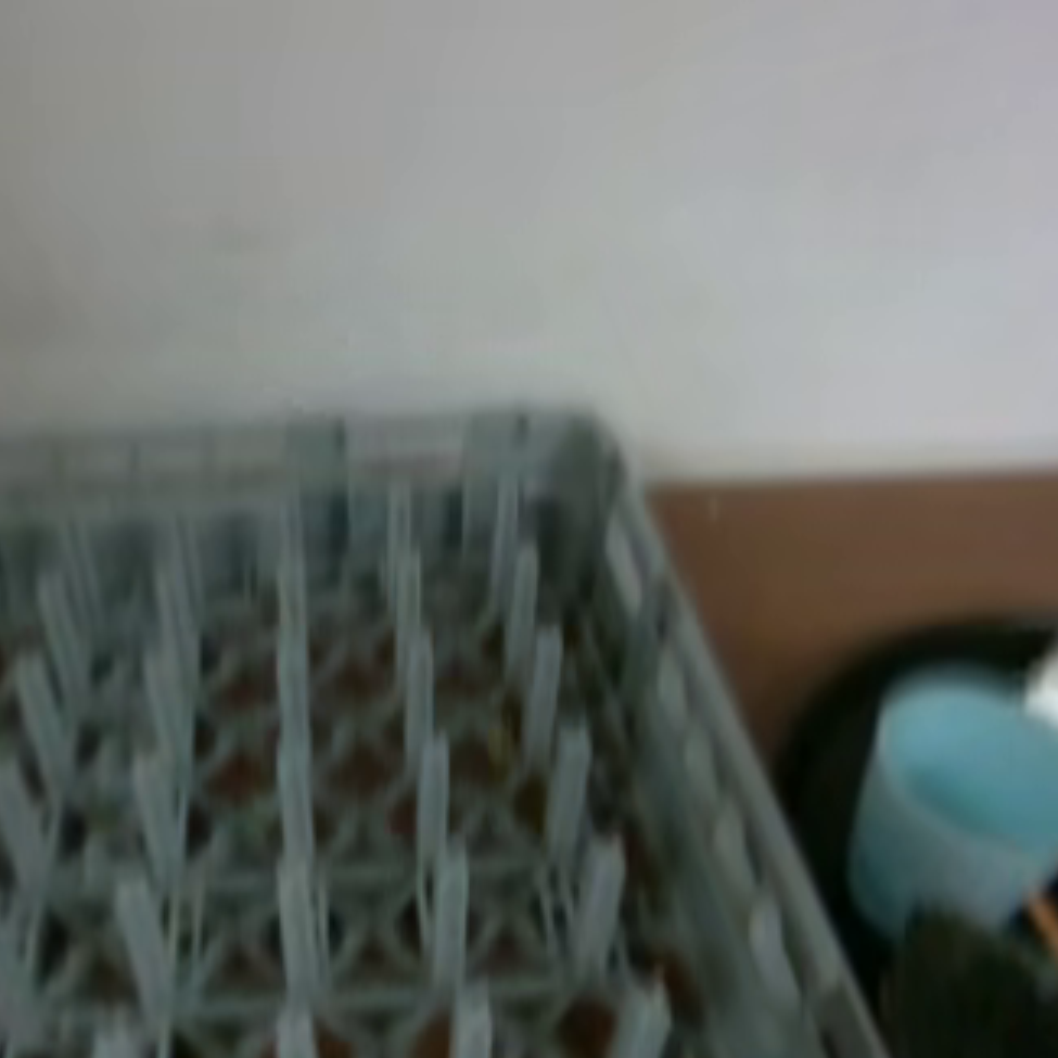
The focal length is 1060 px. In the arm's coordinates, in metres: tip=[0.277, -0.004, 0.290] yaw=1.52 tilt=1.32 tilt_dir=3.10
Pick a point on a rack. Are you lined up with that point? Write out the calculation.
Rack: pixel (187, 750)
Where the gripper would land, going straight down: below the picture
Offset right in the picture ≈ -0.095 m
Offset up in the picture ≈ 0.269 m
Picture right, in the arm's axes = (cos(yaw), sin(yaw)) = (cos(1.52), sin(1.52)) = (0.051, 0.999)
Picture up, in the arm's axes = (-sin(yaw), cos(yaw)) = (-0.999, 0.051)
Move = offset right * picture right + offset up * picture up = -0.095 * (0.051, 0.999) + 0.269 * (-0.999, 0.051) = (-0.274, -0.081) m
Goal = tip + move = (0.277, -0.004) + (-0.274, -0.081) = (0.003, -0.085) m
Distance to move = sqrt((-0.274)^2 + (-0.081)^2) = 0.286 m
Lined up (within 0.02 m)? 0.286 >= 0.02, so no
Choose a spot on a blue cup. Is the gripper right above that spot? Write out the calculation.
Blue cup: pixel (968, 799)
Where the gripper would land, going straight down: below the picture
Offset right in the picture ≈ 0.232 m
Offset up in the picture ≈ 0.219 m
Picture right, in the arm's axes = (cos(yaw), sin(yaw)) = (cos(1.52), sin(1.52)) = (0.051, 0.999)
Picture up, in the arm's axes = (-sin(yaw), cos(yaw)) = (-0.999, 0.051)
Move = offset right * picture right + offset up * picture up = 0.232 * (0.051, 0.999) + 0.219 * (-0.999, 0.051) = (-0.207, 0.243) m
Goal = tip + move = (0.277, -0.004) + (-0.207, 0.243) = (0.070, 0.239) m
Distance to move = sqrt((-0.207)^2 + 0.243^2) = 0.319 m
Lined up (within 0.02 m)? 0.319 >= 0.02, so no
